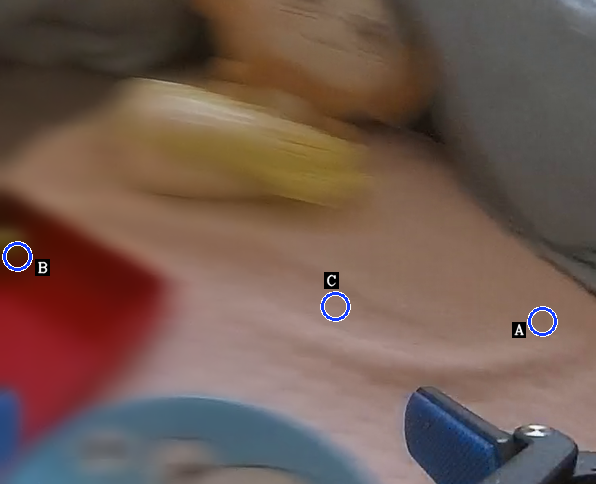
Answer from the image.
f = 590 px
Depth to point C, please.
418 mm from the camera.

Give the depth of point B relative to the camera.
The depth is 381 mm.

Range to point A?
Around 449 mm.

